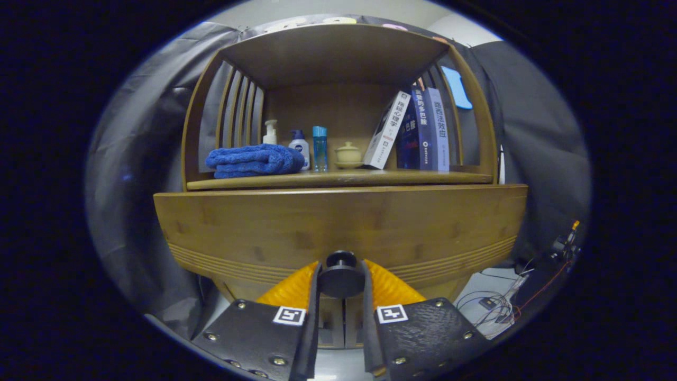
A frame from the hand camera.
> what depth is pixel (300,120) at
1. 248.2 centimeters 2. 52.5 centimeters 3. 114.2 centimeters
2.
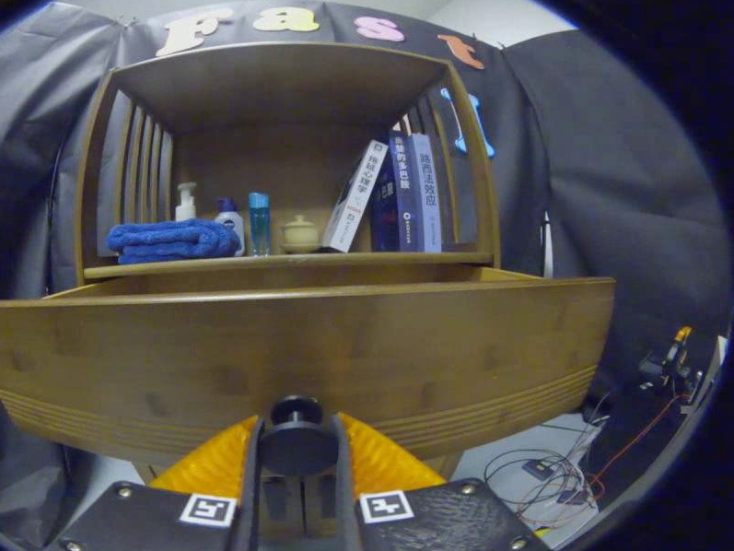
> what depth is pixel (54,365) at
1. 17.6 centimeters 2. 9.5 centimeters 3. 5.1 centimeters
2.
